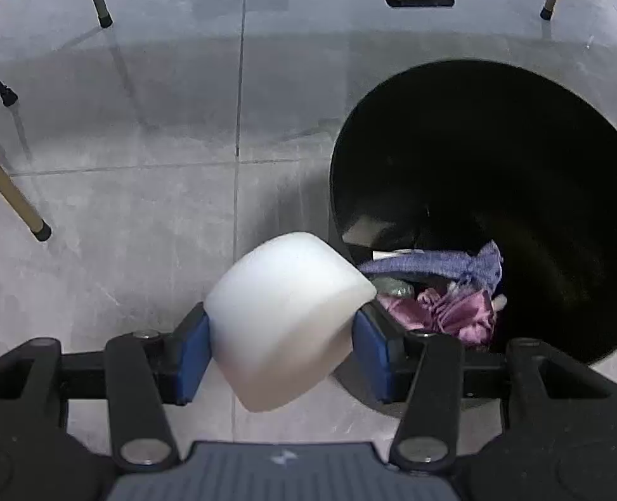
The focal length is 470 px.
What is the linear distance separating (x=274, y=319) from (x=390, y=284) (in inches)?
13.49

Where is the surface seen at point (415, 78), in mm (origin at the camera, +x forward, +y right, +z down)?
(294, 72, -112)

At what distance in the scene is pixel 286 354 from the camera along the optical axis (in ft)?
0.424

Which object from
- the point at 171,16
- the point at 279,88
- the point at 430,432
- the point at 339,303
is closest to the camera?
the point at 430,432

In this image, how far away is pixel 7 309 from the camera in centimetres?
49.2

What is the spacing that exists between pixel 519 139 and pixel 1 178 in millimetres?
501

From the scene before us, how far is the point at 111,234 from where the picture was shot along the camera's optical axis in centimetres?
54.0

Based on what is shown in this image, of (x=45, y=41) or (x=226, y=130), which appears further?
(x=45, y=41)

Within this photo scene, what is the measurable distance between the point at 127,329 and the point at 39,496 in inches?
18.76

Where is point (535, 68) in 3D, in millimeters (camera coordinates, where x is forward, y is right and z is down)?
(678, 381, -290)

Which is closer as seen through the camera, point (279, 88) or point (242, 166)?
point (242, 166)

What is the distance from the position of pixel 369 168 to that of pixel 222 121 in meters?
0.327

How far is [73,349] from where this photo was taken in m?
0.477

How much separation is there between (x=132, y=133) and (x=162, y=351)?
0.572 m

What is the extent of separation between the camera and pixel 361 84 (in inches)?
25.59

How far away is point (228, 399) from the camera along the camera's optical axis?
1.517 feet

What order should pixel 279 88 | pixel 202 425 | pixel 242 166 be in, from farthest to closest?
pixel 279 88, pixel 242 166, pixel 202 425

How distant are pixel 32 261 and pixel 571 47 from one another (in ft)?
3.055

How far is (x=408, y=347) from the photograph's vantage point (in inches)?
4.36

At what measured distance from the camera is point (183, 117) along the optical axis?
24.40 inches

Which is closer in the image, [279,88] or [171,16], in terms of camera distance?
[279,88]

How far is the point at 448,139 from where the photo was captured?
36.4 cm

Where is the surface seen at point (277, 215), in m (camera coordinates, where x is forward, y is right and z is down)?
(0.555, -0.036, -0.042)
